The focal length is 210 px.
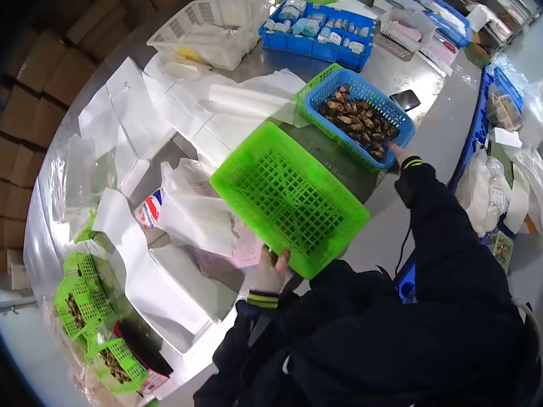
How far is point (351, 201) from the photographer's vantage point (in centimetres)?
48.3

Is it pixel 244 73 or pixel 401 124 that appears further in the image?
pixel 244 73

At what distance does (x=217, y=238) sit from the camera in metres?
0.590

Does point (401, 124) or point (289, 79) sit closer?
point (401, 124)

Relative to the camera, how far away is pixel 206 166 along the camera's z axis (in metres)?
0.618

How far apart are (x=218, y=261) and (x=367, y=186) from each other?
1.690 ft

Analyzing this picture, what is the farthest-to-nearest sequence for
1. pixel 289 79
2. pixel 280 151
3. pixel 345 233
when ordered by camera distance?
pixel 289 79
pixel 280 151
pixel 345 233

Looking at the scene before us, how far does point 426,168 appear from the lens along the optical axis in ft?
1.289

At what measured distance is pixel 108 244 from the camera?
656 millimetres

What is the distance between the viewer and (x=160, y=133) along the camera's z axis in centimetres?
66.5

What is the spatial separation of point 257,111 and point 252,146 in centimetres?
15.3

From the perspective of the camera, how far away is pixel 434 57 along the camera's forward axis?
1.981 feet

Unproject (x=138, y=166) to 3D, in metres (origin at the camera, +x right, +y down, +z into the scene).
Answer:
(-0.505, -0.139, 0.666)

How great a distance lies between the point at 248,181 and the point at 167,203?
0.261 m

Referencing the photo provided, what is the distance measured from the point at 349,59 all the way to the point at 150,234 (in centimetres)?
92.5

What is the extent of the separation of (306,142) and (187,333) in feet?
2.356

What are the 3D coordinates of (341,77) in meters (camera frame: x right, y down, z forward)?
(0.216, -0.406, 0.554)

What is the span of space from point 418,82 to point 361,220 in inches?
27.74

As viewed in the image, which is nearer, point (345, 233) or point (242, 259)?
point (345, 233)

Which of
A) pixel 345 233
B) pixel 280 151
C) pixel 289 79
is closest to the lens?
pixel 345 233

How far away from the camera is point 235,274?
1.974ft

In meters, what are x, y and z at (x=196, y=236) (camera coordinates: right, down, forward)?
(-0.221, 0.097, 0.583)

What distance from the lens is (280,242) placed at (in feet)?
1.759
